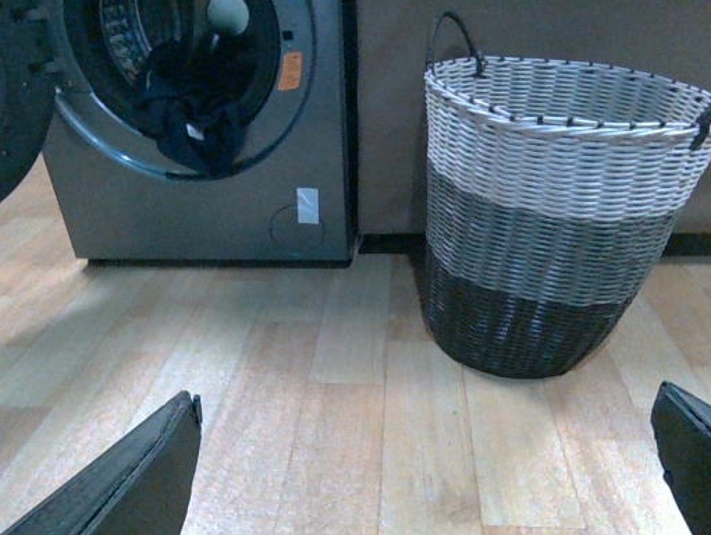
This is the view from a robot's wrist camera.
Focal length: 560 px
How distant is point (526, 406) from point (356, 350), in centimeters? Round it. 30 centimeters
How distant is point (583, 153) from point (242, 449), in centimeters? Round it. 61 centimeters
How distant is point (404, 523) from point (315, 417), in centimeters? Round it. 23 centimeters
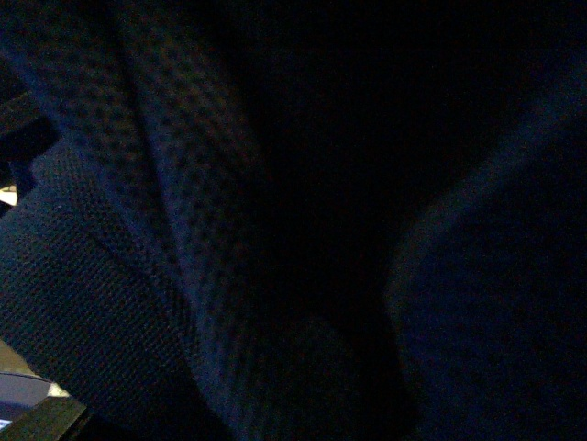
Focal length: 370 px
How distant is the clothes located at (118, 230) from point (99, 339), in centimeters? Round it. 2 centimeters
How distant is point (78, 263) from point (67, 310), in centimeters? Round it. 1 centimeter
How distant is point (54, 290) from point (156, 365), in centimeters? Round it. 2 centimeters
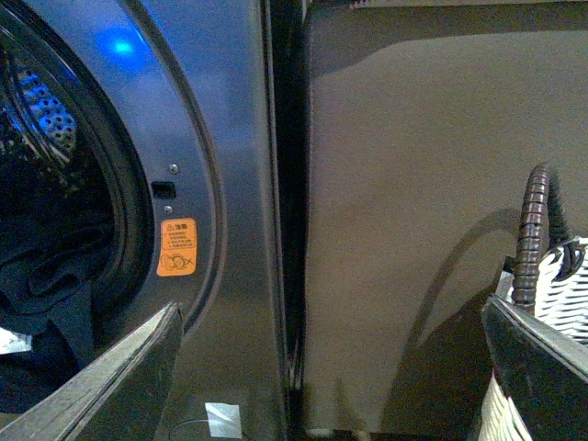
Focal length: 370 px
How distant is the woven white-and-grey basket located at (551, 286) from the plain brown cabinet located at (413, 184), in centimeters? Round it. 14 centimeters
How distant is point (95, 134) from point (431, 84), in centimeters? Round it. 25 centimeters
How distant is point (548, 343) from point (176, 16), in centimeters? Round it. 25 centimeters
